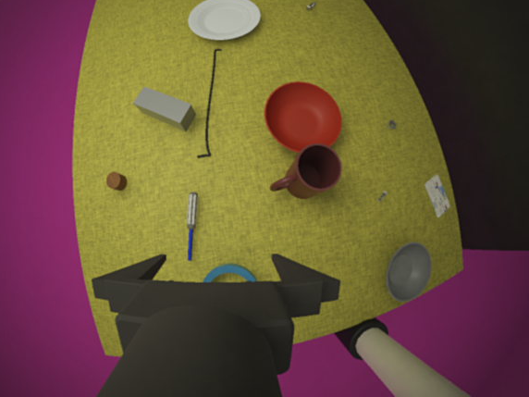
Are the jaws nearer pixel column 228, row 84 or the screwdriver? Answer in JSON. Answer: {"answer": "screwdriver"}
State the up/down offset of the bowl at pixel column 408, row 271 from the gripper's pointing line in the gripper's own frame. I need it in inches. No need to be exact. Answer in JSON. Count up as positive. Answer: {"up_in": -5}
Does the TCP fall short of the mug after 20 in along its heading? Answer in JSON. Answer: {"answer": false}
